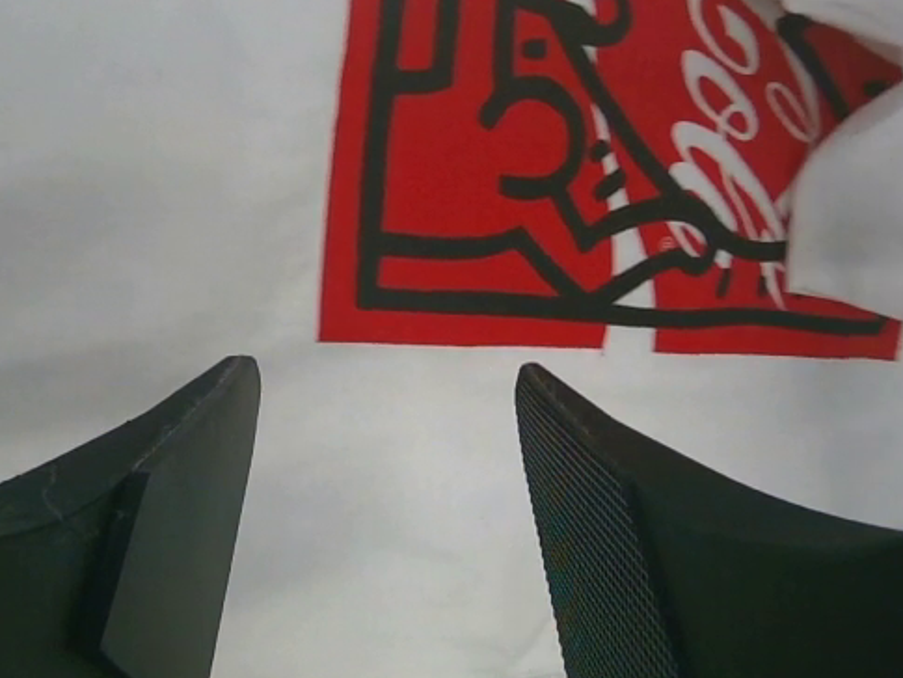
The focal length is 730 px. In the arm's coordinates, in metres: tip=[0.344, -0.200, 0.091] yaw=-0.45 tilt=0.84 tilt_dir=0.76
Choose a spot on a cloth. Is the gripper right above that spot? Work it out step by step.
Cloth: pixel (101, 75)
Spot straight below the gripper: (295, 325)
Gap right in the picture ≈ -0.051 m
Gap up in the picture ≈ 0.070 m
Picture right, in the arm's axes = (cos(yaw), sin(yaw)) = (cos(-0.45), sin(-0.45)) = (0.900, -0.435)
Picture up, in the arm's axes = (-sin(yaw), cos(yaw)) = (0.435, 0.900)
Move = gap right × picture right + gap up × picture up = -0.051 × (0.900, -0.435) + 0.070 × (0.435, 0.900) = (-0.015, 0.085) m
Target = tip + move = (0.344, -0.200) + (-0.015, 0.085) = (0.329, -0.115) m
Length of the move = √((-0.015)² + 0.085²) = 0.086 m
Lined up (within 0.02 m)? 0.086 ≥ 0.02, so no
